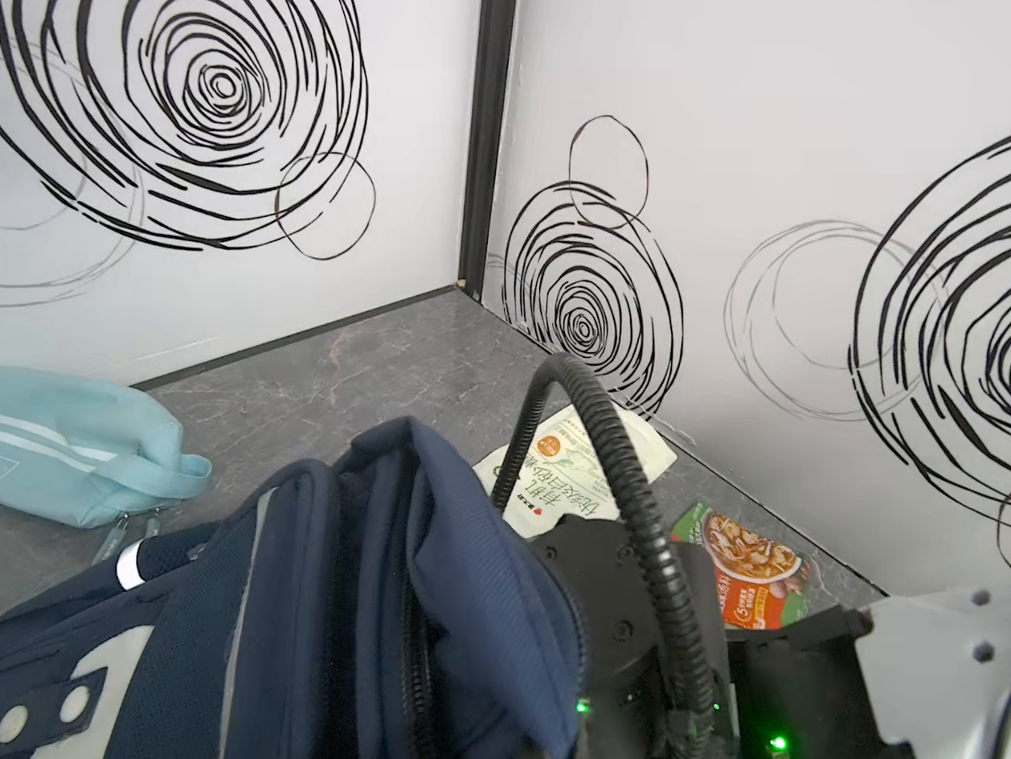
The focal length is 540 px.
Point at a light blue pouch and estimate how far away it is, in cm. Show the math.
Pixel: (59, 445)
Edge pixels: (41, 515), (62, 375)
Size in pixels = √((62 - 41)² + (515 - 375)²) = 142 px
True size ≈ 10.3 cm
Depth = focal length · true size / size in pixels = 540 · 10.3 / 142 = 39.2 cm
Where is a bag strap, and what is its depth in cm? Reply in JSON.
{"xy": [133, 472], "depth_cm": 39.4}
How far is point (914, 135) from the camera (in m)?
0.446
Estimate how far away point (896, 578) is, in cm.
59.3
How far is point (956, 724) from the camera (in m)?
0.149
